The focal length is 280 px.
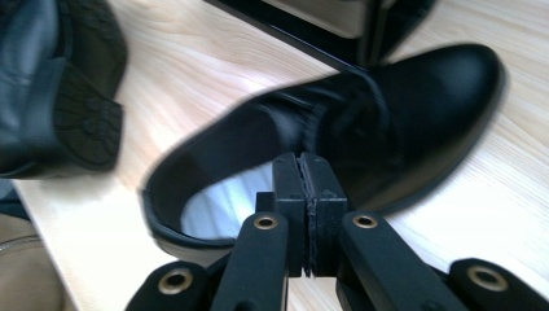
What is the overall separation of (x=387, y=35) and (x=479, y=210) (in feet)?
0.59

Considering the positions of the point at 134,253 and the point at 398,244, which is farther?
the point at 134,253

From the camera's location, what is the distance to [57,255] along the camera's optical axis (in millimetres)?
247

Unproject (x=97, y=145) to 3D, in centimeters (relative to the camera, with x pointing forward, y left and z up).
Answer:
(25.6, 16.1, 0.9)

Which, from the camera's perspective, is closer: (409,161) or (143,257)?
(409,161)

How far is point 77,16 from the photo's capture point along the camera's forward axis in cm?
27.1

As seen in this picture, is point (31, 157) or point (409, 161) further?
point (31, 157)

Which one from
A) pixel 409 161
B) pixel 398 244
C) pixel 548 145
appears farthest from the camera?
pixel 548 145

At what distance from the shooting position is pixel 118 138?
0.29 metres

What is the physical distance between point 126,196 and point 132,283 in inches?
3.08

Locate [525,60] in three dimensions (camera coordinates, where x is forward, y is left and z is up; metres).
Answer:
(0.252, -0.226, 0.085)

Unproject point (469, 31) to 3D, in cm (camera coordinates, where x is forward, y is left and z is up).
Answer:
(27.6, -19.3, 12.2)

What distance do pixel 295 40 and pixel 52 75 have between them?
224 millimetres

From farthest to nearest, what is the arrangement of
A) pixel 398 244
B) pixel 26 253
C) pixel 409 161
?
pixel 26 253 → pixel 409 161 → pixel 398 244

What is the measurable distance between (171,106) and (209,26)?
12.1 cm

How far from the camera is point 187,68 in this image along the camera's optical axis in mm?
322

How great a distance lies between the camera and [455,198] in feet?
0.71

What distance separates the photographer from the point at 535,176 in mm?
213

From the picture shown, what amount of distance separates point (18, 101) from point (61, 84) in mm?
38

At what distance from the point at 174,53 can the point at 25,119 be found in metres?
0.17

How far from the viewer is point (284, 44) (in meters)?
0.31

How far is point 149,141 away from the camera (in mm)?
285

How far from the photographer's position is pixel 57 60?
23.7cm
